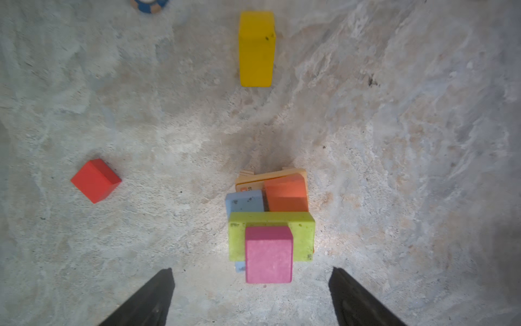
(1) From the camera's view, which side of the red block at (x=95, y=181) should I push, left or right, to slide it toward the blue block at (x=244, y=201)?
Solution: Left.
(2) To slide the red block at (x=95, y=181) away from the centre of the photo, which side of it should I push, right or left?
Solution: Right.
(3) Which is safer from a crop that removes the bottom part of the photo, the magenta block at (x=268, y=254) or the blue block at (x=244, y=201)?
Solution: The blue block.
